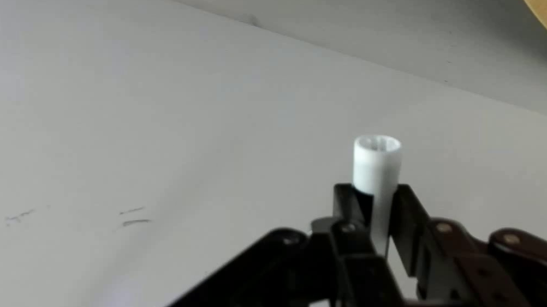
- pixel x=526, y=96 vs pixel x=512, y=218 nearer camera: Pixel x=512, y=218.
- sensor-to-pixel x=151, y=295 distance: 21.4 centimetres.
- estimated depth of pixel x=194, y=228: 24.8 centimetres.
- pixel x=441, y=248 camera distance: 11.2 centimetres.
